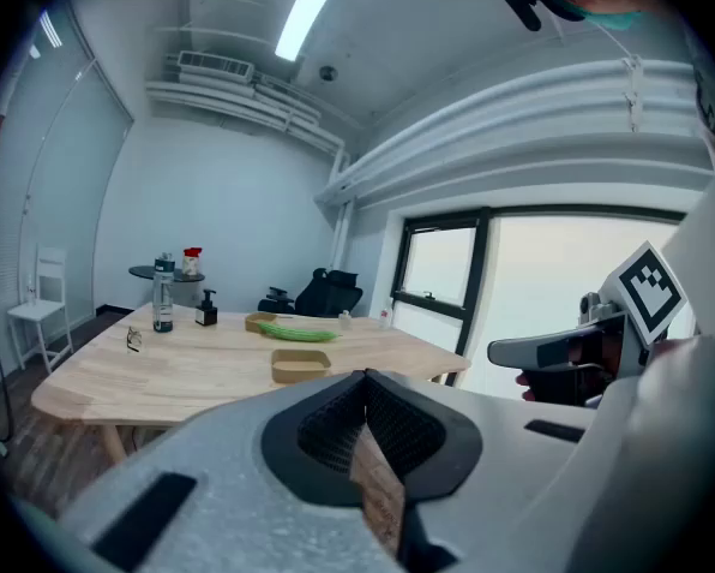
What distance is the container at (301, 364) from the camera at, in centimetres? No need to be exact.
51 cm
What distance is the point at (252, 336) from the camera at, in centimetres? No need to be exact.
63 cm
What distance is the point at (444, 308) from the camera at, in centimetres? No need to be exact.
146 cm
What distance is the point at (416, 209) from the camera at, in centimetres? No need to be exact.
155 cm
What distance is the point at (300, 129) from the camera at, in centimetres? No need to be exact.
174 cm
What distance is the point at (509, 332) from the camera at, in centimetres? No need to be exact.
107 cm
